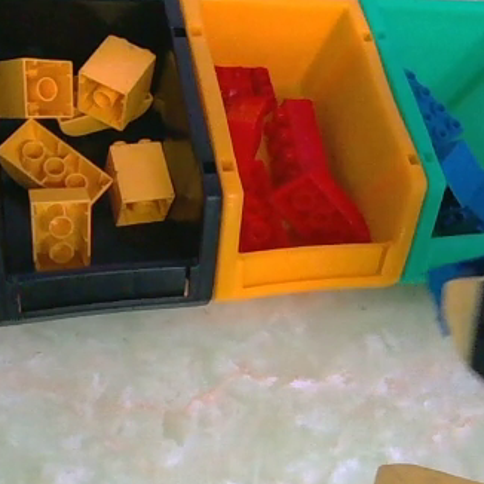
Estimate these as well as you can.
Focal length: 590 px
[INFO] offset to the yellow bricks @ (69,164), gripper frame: left 5.9 cm; down 4.2 cm; forward 27.2 cm
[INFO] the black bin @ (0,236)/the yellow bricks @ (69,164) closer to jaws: the black bin
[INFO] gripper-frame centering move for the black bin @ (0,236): left 8.0 cm; down 4.9 cm
